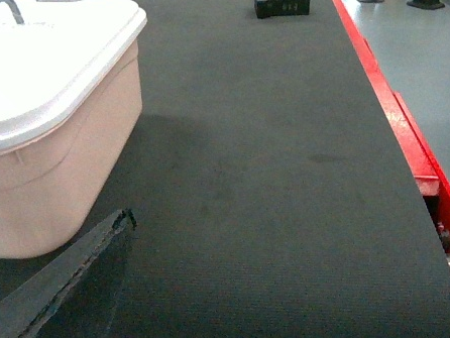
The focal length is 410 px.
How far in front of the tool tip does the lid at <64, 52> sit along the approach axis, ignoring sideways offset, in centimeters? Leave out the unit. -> 27
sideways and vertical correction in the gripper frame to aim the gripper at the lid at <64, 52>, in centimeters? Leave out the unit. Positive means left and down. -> [19, 5]
